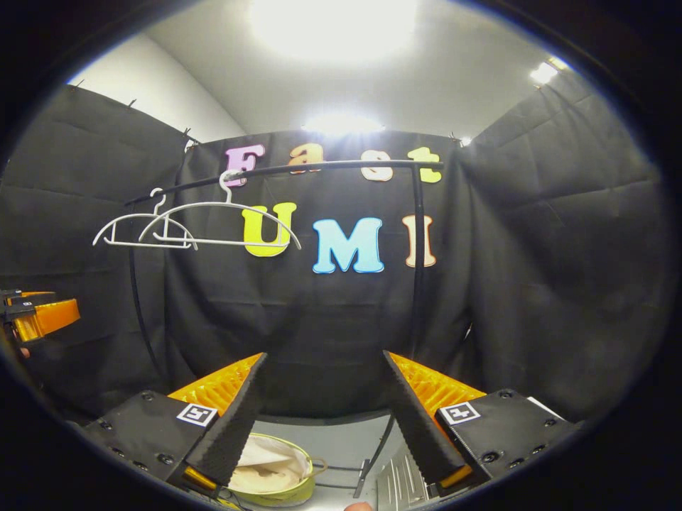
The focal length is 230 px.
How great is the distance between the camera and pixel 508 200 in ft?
2.50

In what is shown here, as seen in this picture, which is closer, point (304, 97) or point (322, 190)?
point (322, 190)

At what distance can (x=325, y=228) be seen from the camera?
1132 millimetres

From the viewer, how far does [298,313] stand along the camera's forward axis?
1079mm

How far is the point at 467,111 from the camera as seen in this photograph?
6.074ft

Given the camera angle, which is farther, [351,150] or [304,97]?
[304,97]

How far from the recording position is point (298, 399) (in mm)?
1019

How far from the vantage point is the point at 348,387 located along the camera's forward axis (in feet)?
3.38

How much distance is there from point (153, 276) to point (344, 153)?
1370 mm

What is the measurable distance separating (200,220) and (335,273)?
853 mm

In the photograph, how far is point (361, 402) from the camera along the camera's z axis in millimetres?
1020

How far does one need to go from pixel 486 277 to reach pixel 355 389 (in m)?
0.93

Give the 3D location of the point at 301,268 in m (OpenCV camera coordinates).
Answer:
(-0.194, 0.073, 1.108)

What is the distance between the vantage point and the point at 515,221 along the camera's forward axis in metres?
0.73

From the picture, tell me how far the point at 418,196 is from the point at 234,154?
4.150ft

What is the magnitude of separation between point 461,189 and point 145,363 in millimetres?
2123

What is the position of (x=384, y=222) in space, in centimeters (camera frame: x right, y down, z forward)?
(22.1, -18.8, 112.4)

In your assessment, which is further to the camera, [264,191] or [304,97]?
[304,97]

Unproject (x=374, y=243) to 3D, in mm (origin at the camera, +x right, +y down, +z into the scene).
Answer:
(163, -65, 1113)

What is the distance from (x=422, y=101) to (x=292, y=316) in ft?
9.06

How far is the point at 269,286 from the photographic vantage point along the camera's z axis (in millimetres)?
1095
